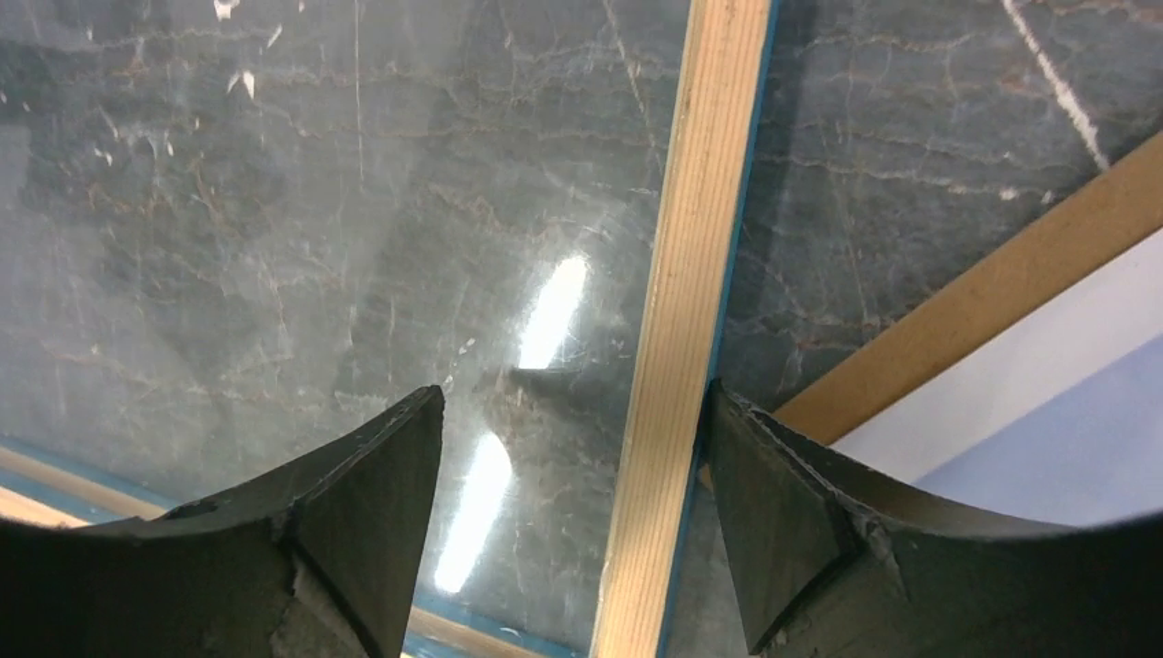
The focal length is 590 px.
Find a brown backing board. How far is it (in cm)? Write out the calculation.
Position in the image: (720, 40)
Edge pixels: (643, 322), (715, 334)
Apparent size = sqrt((715 - 643)^2 + (334 - 322)^2) = 73 px
True size: about 1.7 cm
Depth = focal length * true size / apparent size = 590 * 1.7 / 73 = 13.7 cm
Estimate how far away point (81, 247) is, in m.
0.226
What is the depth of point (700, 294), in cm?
14.0
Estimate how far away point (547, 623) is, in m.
0.179
